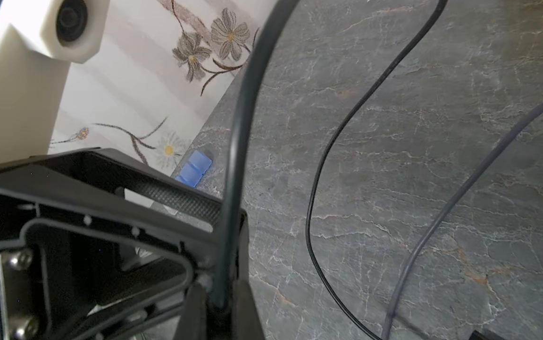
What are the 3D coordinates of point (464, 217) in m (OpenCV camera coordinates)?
(0.168, 0.036, 0.329)

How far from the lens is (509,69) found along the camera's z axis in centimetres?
36.5

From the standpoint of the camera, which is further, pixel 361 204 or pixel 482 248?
pixel 361 204

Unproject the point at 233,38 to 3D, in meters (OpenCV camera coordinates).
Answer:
(-0.091, -0.291, 0.719)

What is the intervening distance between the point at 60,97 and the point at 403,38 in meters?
0.455

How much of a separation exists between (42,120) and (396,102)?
0.395 metres

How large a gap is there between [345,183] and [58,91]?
0.339 metres

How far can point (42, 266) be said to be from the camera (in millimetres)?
95

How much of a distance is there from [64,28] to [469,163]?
1.180ft

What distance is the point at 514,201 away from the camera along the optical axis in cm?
31.6

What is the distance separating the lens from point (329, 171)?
429mm

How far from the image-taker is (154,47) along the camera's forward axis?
0.607m

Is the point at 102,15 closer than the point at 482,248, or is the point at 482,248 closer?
the point at 102,15

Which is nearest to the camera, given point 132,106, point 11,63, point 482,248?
point 11,63

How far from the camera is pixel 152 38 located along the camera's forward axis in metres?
0.599

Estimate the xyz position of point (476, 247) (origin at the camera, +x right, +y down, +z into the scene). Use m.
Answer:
(0.168, 0.057, 0.315)

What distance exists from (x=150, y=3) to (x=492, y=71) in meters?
0.554

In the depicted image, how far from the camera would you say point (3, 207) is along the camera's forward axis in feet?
0.290

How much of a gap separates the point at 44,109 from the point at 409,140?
36.6 cm

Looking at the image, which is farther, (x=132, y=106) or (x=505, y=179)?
(x=132, y=106)

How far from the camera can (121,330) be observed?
0.107 meters

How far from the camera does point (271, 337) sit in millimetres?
377

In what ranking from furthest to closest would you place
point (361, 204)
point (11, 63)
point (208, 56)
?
1. point (208, 56)
2. point (361, 204)
3. point (11, 63)
